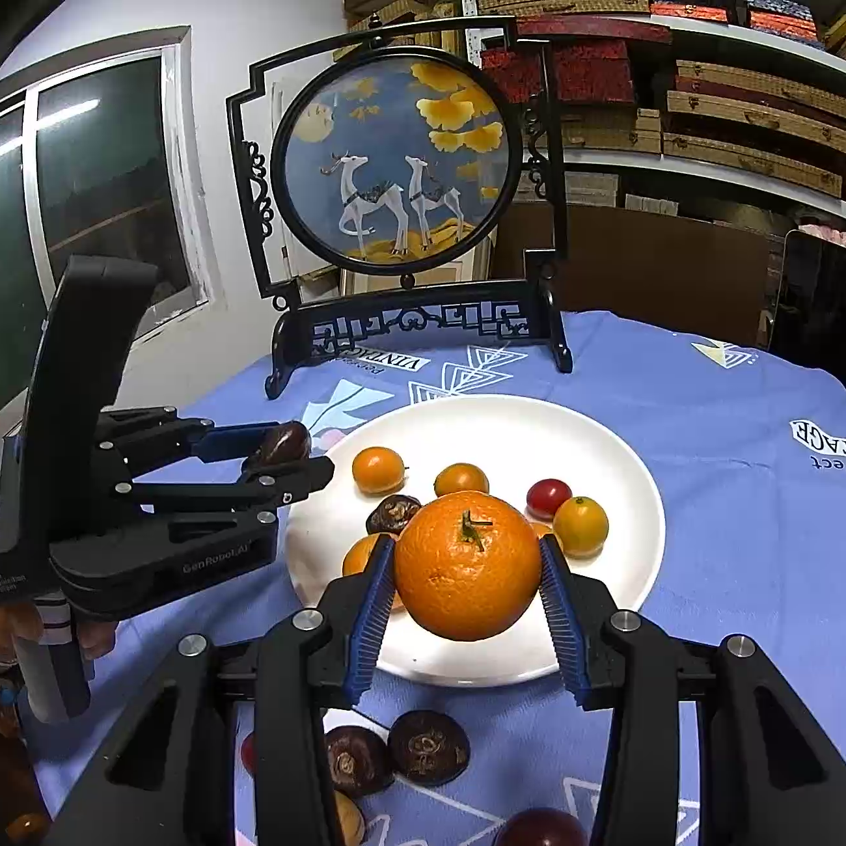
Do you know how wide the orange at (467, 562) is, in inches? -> 1.6in
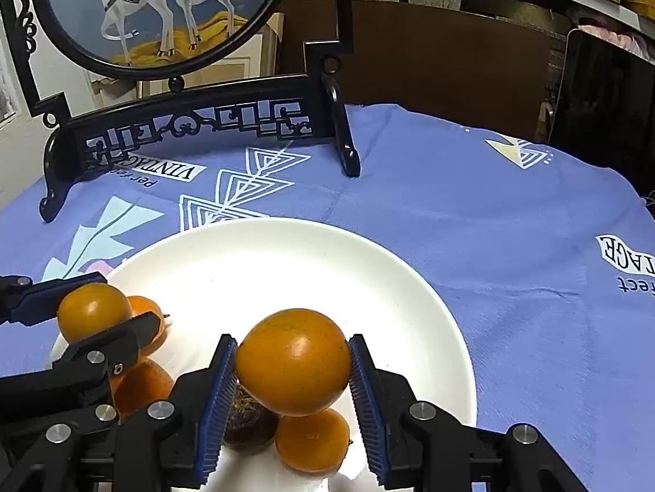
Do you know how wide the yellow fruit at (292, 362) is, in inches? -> 1.3in
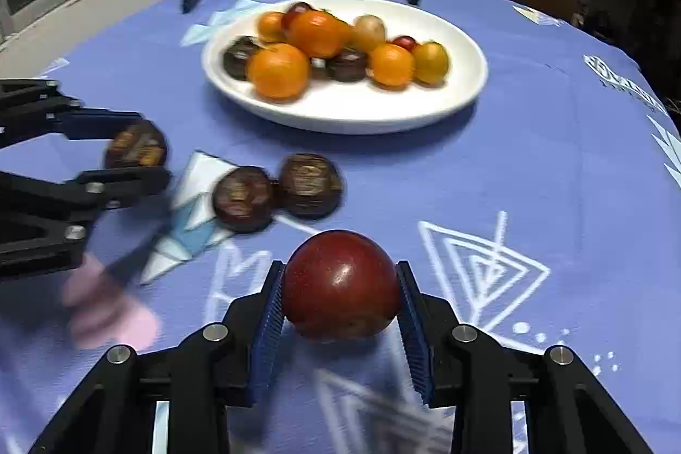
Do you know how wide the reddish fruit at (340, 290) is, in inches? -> 1.4in
